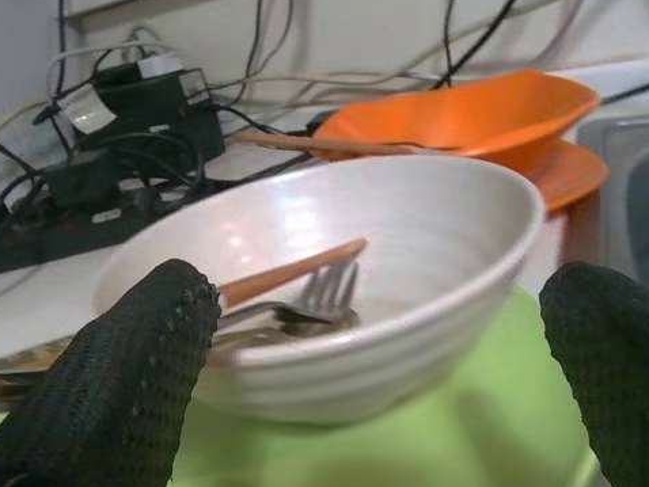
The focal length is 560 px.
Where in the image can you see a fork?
(300, 305)

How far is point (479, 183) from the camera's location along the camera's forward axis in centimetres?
21.9

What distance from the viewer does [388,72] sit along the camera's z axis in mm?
598

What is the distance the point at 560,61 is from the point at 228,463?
51.4 centimetres

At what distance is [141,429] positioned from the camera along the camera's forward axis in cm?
7.0

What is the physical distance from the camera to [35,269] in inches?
18.38

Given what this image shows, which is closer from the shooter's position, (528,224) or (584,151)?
(528,224)

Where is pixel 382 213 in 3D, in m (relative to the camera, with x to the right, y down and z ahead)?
(0.027, -0.014, 0.254)

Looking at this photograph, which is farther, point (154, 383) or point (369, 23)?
point (369, 23)

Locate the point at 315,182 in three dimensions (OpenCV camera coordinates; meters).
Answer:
(-0.004, -0.029, 0.265)

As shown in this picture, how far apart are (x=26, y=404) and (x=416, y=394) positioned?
5.87 inches

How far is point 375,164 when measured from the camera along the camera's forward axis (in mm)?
263

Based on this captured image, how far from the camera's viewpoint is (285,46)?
0.651 meters

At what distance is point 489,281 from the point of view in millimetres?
139

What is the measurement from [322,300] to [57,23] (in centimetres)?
70.4

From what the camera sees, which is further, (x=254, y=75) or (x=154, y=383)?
(x=254, y=75)

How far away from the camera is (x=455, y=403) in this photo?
7.22 inches

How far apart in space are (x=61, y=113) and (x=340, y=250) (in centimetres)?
50.0
